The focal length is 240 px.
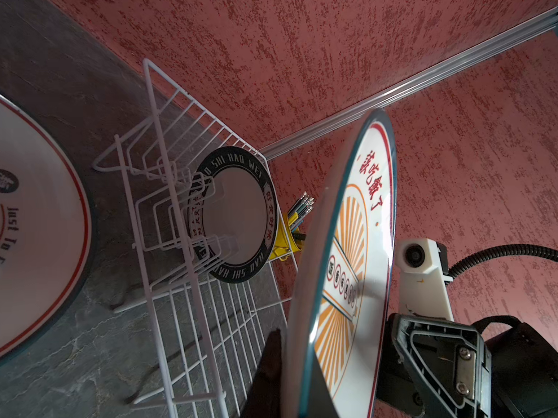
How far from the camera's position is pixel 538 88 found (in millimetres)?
619

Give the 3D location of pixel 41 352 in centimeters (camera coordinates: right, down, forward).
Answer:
(-17.9, 10.1, 19.2)

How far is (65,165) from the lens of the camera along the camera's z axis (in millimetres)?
233

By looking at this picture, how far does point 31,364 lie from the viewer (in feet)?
0.609

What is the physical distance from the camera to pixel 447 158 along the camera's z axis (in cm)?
66.5

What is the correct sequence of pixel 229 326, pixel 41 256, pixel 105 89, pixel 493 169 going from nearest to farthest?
1. pixel 41 256
2. pixel 105 89
3. pixel 229 326
4. pixel 493 169

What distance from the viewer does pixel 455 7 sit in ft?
1.645

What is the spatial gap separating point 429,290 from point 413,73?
0.695m

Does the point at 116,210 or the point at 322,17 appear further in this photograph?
the point at 322,17

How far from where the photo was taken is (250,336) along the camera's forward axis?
1.523 ft

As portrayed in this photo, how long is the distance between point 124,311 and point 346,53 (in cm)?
59.4

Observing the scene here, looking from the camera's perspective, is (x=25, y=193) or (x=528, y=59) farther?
(x=528, y=59)

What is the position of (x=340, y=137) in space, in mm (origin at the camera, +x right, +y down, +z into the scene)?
(201, -218, 776)

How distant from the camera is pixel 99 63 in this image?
33.8 cm

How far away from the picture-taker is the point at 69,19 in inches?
12.41

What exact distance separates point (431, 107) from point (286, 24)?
1.689ft

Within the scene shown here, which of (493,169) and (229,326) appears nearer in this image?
(229,326)

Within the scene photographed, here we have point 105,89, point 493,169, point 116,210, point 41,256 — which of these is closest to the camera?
point 41,256

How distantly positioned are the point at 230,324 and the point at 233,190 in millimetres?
215

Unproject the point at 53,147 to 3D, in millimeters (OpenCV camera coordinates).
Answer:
(-204, -52, 228)

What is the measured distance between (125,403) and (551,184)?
923mm

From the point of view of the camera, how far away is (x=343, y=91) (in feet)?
2.179

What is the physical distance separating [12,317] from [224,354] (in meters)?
0.262
